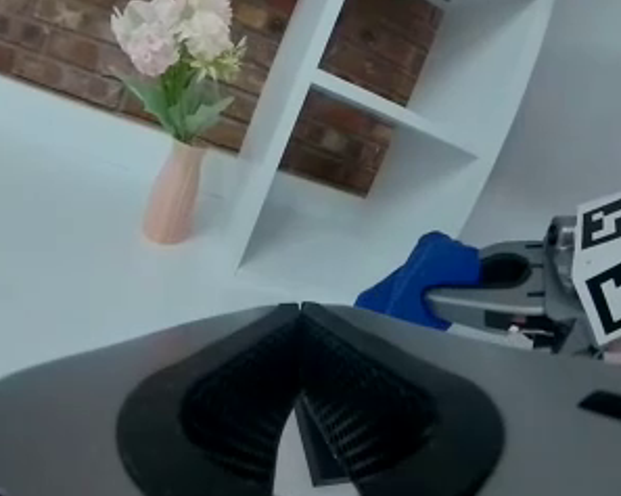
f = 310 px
3D dist pixel <42, 358> to pixel <212, 256>: 0.23 m.
pixel <569, 21> depth from viewpoint: 0.52 m.
pixel <534, 308>–pixel <507, 212> distance: 0.61 m.
